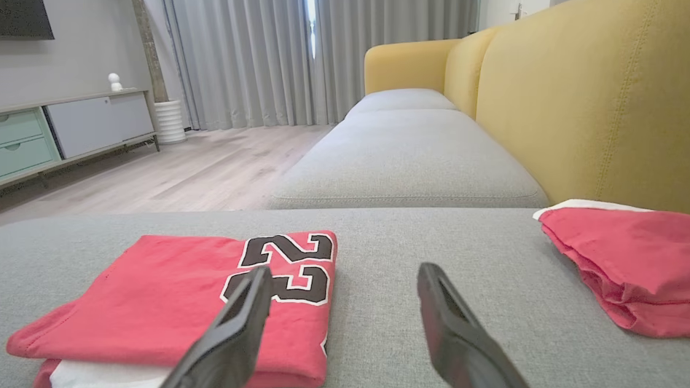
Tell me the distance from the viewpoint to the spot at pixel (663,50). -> roughly 49.9 centimeters
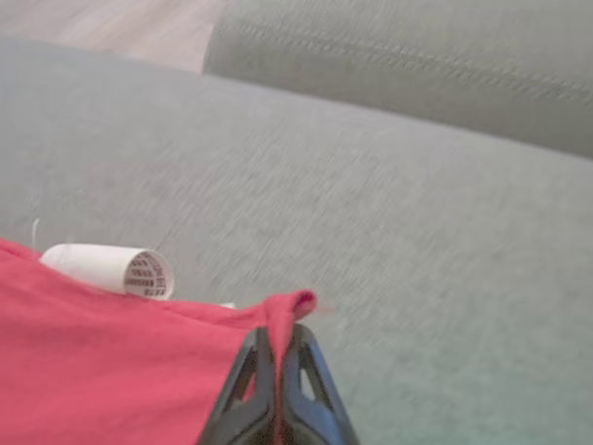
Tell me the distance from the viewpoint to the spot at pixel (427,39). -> roughly 36.5 centimeters
